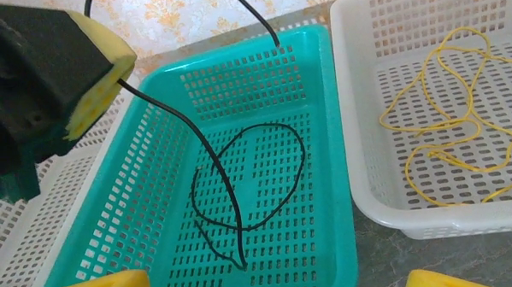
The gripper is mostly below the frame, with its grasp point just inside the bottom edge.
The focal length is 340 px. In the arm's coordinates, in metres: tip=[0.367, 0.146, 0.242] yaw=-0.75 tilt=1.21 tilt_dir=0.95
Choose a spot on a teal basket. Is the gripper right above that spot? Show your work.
Teal basket: at (133, 223)
Going straight down, the gripper lands: below the picture
Error right in the picture ~ -0.225 m
Error up in the picture ~ 0.159 m
Picture right, in the arm's axes = (cos(yaw), sin(yaw)) = (cos(-0.75), sin(-0.75)) = (0.732, -0.682)
Picture up, in the arm's axes = (-sin(yaw), cos(yaw)) = (0.682, 0.732)
Move = error right * picture right + error up * picture up = -0.225 * (0.732, -0.682) + 0.159 * (0.682, 0.732) = (-0.056, 0.270) m
New position = tip + move = (0.367, 0.146) + (-0.056, 0.270) = (0.311, 0.416) m
Distance to move = sqrt((-0.056)**2 + 0.270**2) = 0.276 m
Lined up (within 0.02 m)? 0.276 >= 0.02, so no
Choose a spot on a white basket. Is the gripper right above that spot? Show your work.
White basket: at (388, 24)
Going straight down, the gripper lands: below the picture
Error right in the picture ~ 0.104 m
Error up in the picture ~ 0.400 m
Picture right, in the arm's axes = (cos(yaw), sin(yaw)) = (cos(-0.75), sin(-0.75)) = (0.732, -0.682)
Picture up, in the arm's axes = (-sin(yaw), cos(yaw)) = (0.682, 0.732)
Move = error right * picture right + error up * picture up = 0.104 * (0.732, -0.682) + 0.400 * (0.682, 0.732) = (0.349, 0.222) m
New position = tip + move = (0.367, 0.146) + (0.349, 0.222) = (0.716, 0.368) m
Distance to move = sqrt(0.349**2 + 0.222**2) = 0.414 m
Lined up (within 0.02 m)? 0.414 >= 0.02, so no
